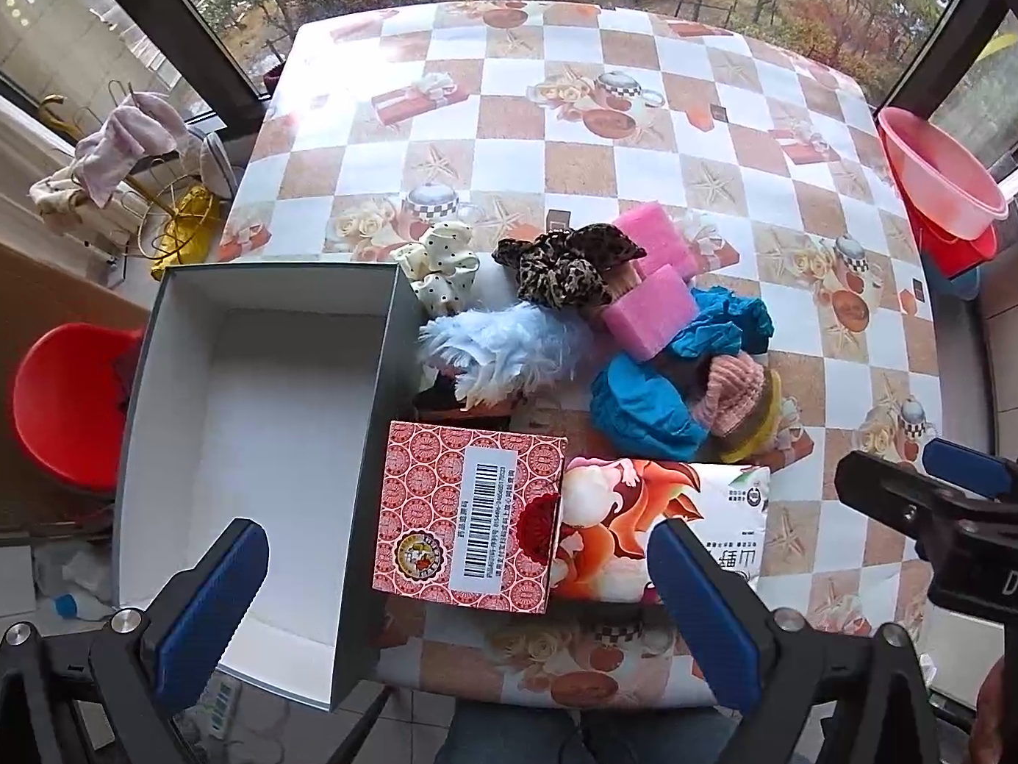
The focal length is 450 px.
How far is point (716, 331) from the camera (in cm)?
26.1
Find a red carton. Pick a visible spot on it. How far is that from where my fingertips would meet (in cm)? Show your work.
Where the fingertips would meet: at (455, 512), depth ≈ 13.1 cm
Red carton: at (468, 518), depth ≈ 18.2 cm
Forward = object depth − fingertip depth = 18.2 − 13.1 = 5.1 cm
Right of the fingertips ≈ 0.5 cm
Down from the fingertips ≈ 1.7 cm
Straight-line distance = √(forward² + right² + down²) = √(5.1² + 0.5² + 1.7²) = 5.4 cm
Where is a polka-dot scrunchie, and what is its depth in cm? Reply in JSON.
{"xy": [439, 265], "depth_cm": 31.7}
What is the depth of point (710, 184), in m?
0.340
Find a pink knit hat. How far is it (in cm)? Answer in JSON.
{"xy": [736, 393], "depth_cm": 26.8}
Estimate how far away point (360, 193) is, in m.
0.388
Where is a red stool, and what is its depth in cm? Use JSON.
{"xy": [71, 401], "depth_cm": 56.2}
